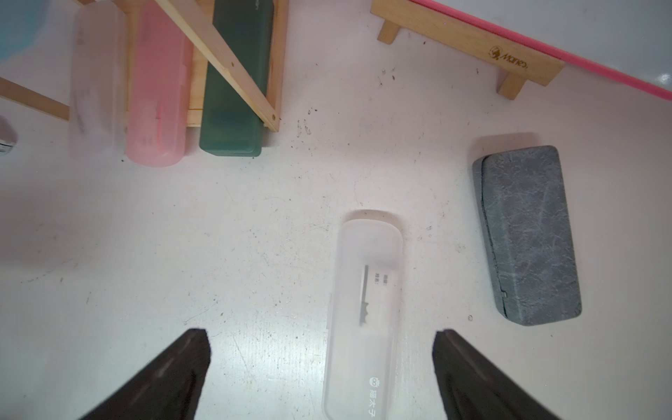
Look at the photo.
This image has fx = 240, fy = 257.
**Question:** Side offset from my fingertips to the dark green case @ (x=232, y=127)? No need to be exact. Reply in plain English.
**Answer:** Measured left/right from the fingertips, the dark green case @ (x=232, y=127) sits 111 mm to the left.

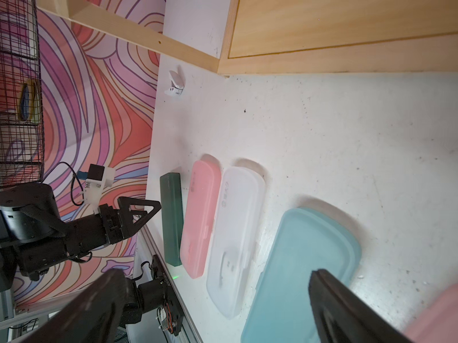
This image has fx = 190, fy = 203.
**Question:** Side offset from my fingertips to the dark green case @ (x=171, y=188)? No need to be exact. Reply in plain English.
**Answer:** Measured left/right from the fingertips, the dark green case @ (x=171, y=188) sits 117 mm to the left.

